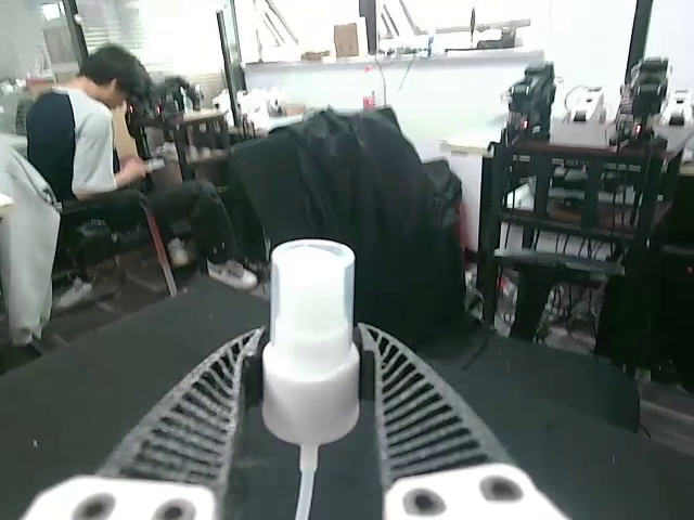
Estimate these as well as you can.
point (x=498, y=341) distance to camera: 1.02 metres
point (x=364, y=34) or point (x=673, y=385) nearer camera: point (x=673, y=385)
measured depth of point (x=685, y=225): 1.33 metres
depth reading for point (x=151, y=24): 2.39 metres
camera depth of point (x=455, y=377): 0.49 metres
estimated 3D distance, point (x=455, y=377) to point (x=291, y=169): 0.51 metres
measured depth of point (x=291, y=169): 0.87 metres
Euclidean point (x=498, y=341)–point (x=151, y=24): 2.26 metres
